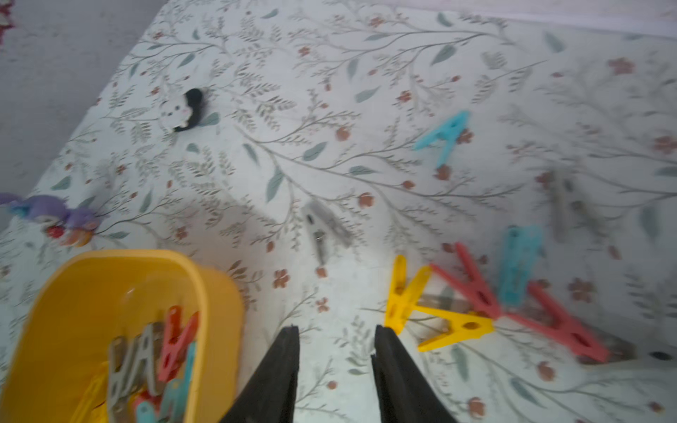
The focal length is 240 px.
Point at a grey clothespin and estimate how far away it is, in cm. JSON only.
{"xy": [323, 224], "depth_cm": 22.9}
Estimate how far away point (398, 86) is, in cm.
25.6
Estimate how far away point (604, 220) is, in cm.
18.3
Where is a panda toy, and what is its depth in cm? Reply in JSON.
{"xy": [182, 108], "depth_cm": 28.1}
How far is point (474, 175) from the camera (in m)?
0.212
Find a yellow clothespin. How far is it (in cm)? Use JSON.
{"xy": [469, 326], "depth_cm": 17.4}
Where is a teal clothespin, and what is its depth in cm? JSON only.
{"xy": [520, 244], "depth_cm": 18.9}
